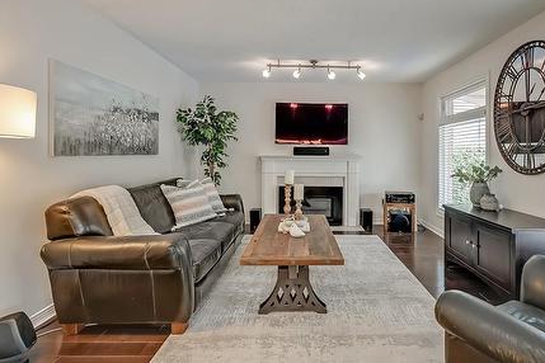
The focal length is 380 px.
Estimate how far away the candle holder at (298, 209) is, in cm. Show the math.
Edges: (298, 199), (298, 220)
Physical span ~ 21.1 cm
Span in pixels = 220 - 199 = 21 px
Distance from the camera = focal length * physical span / span in pixels = 380 * 21.1 / 21 = 381.8 cm
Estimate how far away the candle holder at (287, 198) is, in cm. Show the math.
Edges: (288, 184), (287, 216)
Physical span ~ 32.0 cm
Span in pixels = sqrt((288 - 287)**2 + (216 - 184)**2) = 32 px
Distance from the camera = focal length * physical span / span in pixels = 380 * 32.0 / 32 = 380.0 cm
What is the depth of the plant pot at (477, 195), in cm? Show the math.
Edges: (478, 182), (478, 207)
Physical span ~ 25.6 cm
Span in pixels = 207 - 182 = 25 px
Distance from the camera = focal length * physical span / span in pixels = 380 * 25.6 / 25 = 389.1 cm
